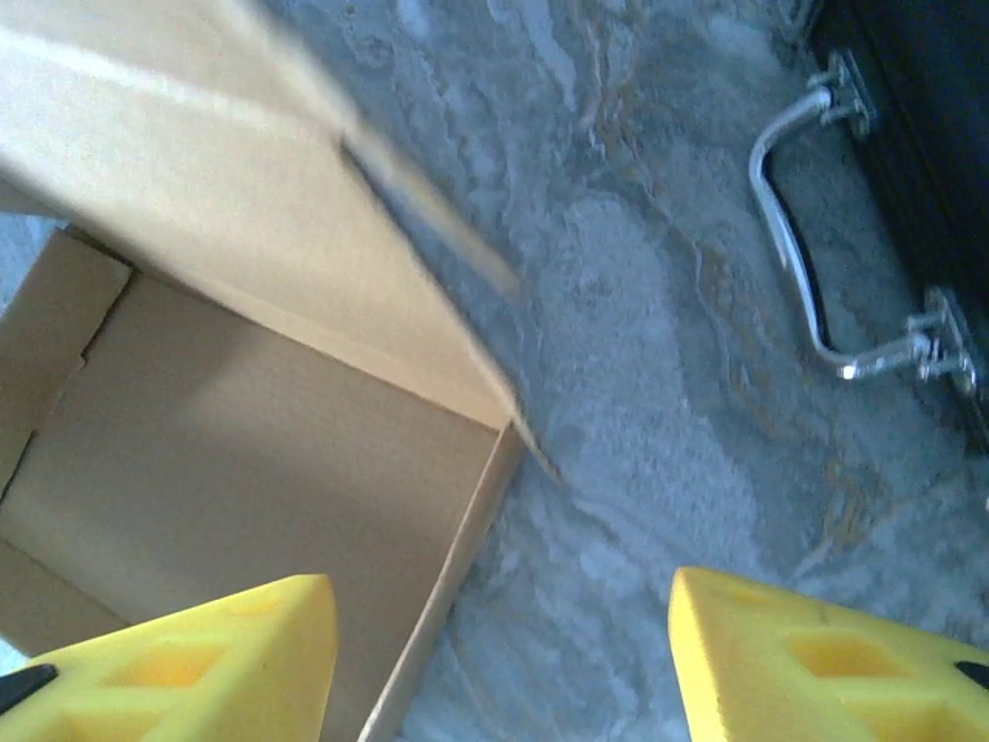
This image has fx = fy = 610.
> Looking at this frame, how far are the fingertips from the box at (249, 398), in centimeters?
20.4
> my fingertips and the black case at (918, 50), less than 9 cm apart?
No
